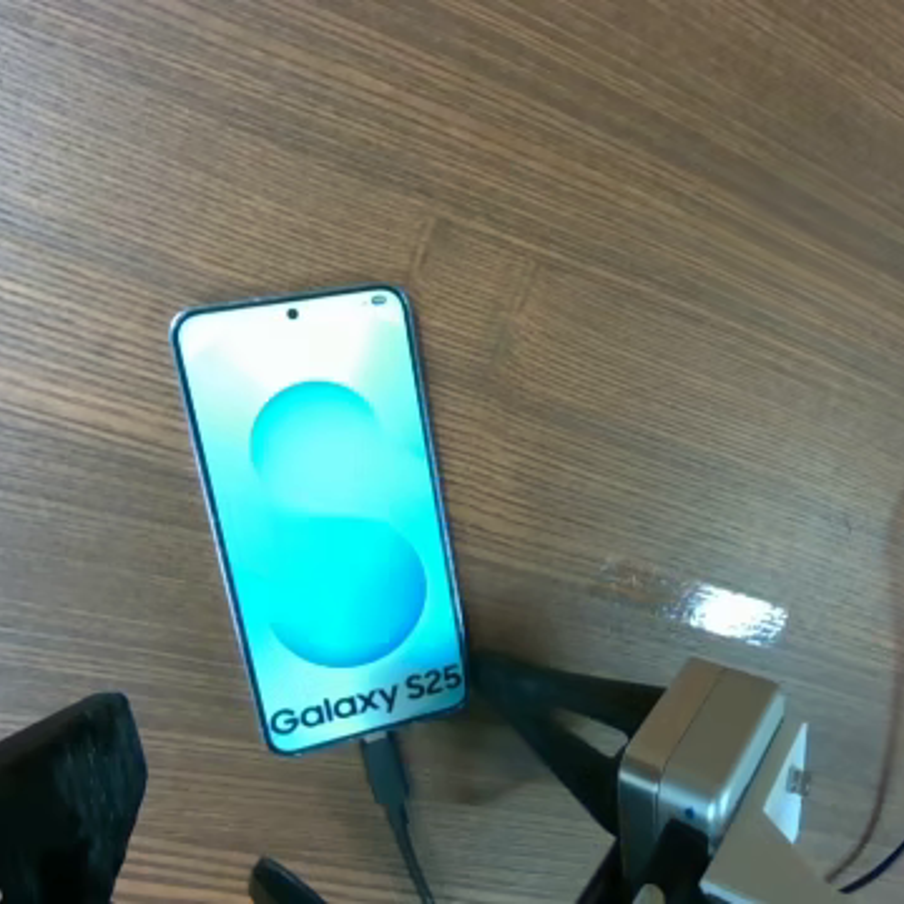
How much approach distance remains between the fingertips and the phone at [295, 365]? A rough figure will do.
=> 162 mm
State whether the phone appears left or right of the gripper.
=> left
